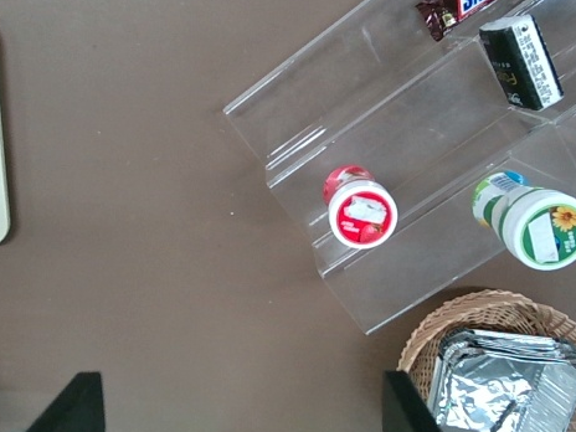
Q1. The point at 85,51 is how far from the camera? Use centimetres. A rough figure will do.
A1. 50 cm

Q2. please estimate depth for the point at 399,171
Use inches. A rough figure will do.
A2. 19 in

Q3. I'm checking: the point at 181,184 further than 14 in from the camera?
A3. yes

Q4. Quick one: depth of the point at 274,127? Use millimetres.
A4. 531 mm

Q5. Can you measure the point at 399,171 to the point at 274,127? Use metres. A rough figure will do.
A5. 0.15 m

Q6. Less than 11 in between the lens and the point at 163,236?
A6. no

